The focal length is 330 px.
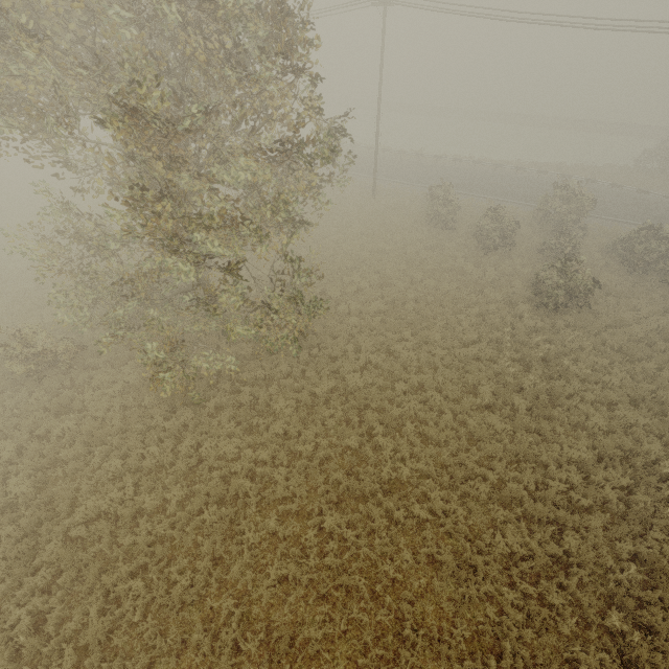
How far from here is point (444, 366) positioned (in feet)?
47.5

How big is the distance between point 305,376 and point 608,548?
10.8 m

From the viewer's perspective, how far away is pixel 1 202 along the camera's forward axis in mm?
27641

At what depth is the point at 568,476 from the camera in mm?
10883

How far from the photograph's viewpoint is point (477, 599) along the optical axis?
8219 millimetres

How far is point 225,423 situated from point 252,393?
5.20 feet

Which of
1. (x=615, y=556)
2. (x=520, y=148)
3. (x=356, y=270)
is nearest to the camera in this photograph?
(x=615, y=556)

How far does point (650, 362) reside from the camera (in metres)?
14.3

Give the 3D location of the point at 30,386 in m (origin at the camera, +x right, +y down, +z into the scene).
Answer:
(-12.04, 2.05, 13.27)

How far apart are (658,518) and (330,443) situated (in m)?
9.85

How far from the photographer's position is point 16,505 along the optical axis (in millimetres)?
10203

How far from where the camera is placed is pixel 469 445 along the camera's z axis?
11.7 metres

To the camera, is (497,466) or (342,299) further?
(342,299)

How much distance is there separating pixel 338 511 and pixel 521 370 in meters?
9.28

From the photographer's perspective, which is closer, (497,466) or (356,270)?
(497,466)

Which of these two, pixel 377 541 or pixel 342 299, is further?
pixel 342 299

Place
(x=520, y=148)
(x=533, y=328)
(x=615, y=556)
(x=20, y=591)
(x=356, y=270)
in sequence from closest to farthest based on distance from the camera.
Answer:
1. (x=20, y=591)
2. (x=615, y=556)
3. (x=533, y=328)
4. (x=356, y=270)
5. (x=520, y=148)

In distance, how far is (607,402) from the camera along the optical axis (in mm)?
13039

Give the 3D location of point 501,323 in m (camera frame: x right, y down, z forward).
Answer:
(7.76, -0.51, 15.57)

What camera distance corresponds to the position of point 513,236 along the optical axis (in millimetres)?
21906
